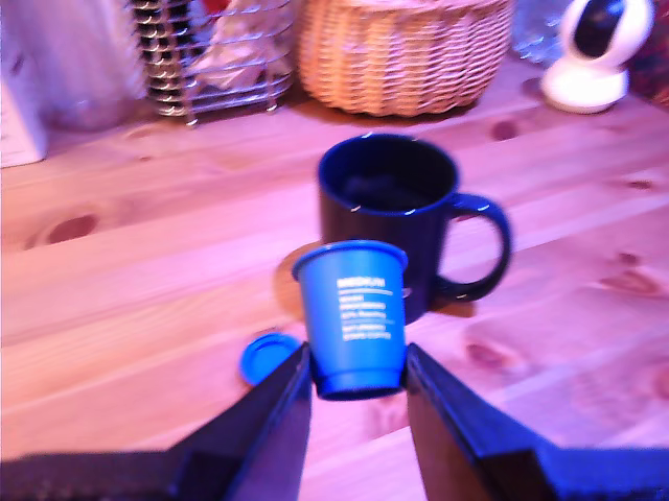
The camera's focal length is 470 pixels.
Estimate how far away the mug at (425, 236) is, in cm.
29.0
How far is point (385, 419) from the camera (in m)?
0.260
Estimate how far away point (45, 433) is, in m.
0.255
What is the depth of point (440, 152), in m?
0.280
